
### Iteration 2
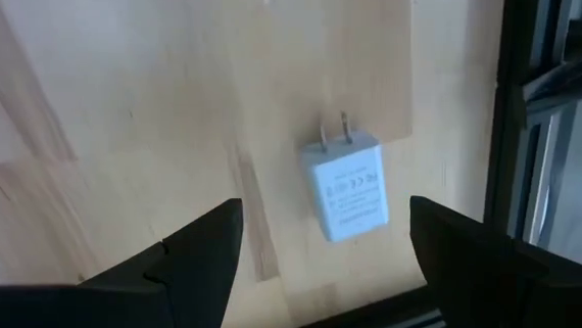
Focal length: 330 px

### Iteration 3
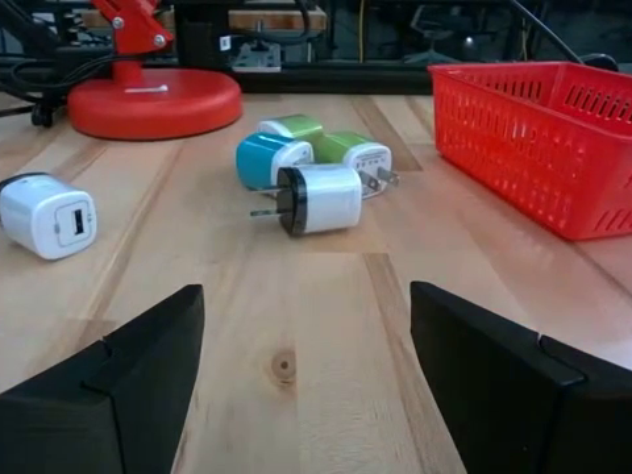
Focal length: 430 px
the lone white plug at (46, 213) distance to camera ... 6.6 inches
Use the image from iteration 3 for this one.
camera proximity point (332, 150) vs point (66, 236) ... point (66, 236)
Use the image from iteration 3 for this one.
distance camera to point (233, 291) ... 6.7 inches
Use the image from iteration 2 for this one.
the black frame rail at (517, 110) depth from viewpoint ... 6.6 inches
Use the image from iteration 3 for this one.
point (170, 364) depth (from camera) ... 3.1 inches
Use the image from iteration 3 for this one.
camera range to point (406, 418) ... 5.0 inches
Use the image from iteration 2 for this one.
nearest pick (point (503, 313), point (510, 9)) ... point (503, 313)
